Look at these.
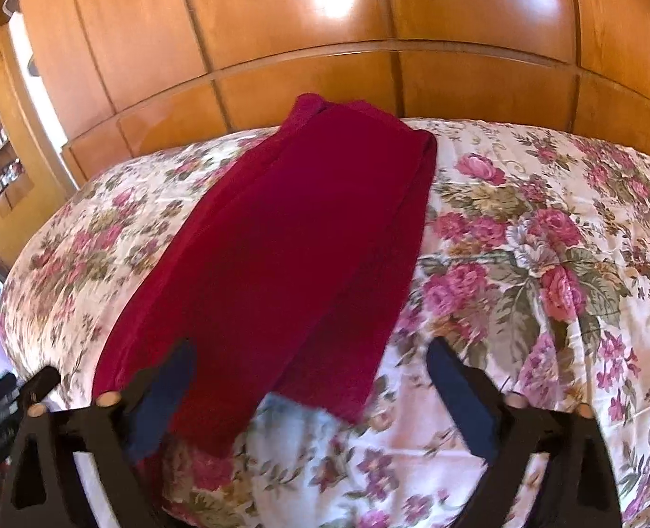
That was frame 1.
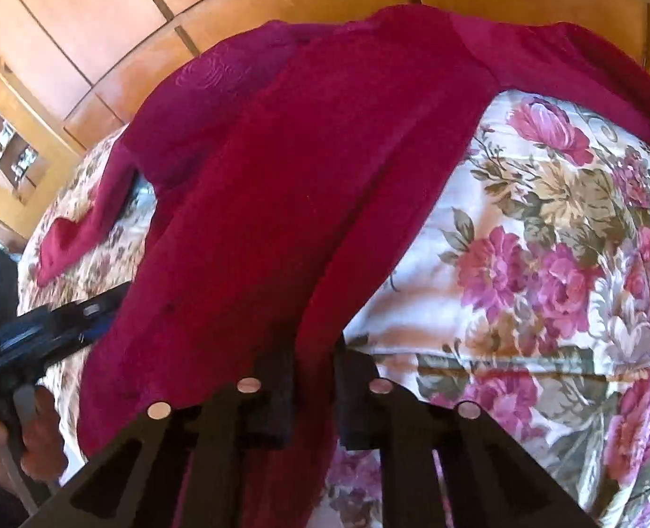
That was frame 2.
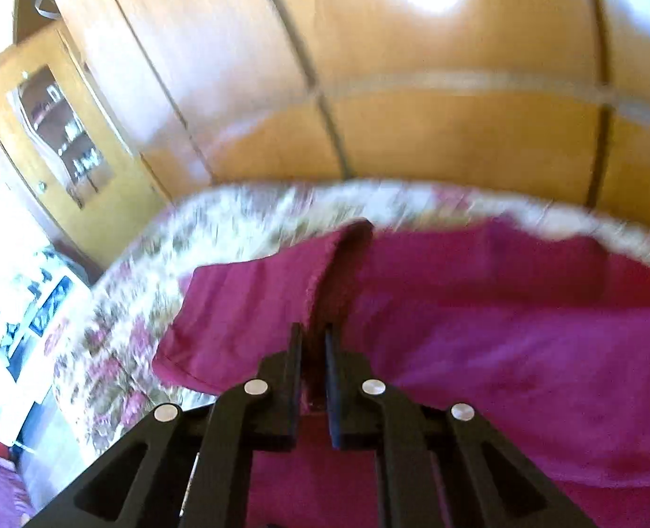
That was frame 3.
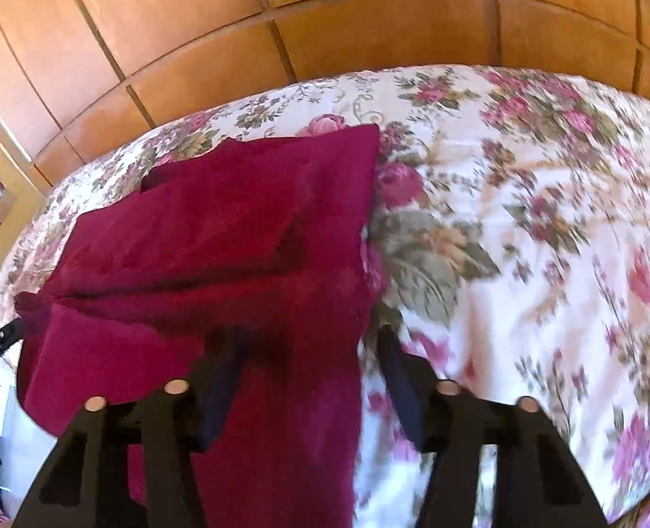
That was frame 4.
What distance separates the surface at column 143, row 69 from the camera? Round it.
Its depth is about 44 centimeters.

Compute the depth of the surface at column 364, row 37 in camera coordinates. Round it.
That's 38 centimeters.

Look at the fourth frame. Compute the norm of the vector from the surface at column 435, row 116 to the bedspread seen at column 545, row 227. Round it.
I get 17 centimeters.

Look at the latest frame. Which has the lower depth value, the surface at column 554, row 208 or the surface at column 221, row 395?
I'd say the surface at column 221, row 395.

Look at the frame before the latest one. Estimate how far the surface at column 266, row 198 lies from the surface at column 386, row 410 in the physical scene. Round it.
~46 centimeters

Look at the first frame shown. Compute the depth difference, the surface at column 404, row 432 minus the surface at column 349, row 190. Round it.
Something like -12 centimeters.

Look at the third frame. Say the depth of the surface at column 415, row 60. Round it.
It's 27 centimeters away.

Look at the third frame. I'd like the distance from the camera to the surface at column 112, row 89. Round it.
The surface at column 112, row 89 sits about 56 centimeters away.

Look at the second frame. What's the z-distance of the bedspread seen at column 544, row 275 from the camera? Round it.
It's roughly 9 centimeters from the lens.

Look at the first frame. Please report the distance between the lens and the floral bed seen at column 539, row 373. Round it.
It's about 14 centimeters away.

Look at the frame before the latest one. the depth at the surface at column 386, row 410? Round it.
Approximately 7 centimeters.

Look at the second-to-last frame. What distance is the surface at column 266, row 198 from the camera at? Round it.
About 49 centimeters.

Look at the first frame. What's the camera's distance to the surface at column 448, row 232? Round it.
The camera is 24 centimeters from the surface at column 448, row 232.

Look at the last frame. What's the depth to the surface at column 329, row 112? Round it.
That's 31 centimeters.

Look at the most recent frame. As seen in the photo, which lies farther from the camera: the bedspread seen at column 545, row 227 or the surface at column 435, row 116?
It's the surface at column 435, row 116.

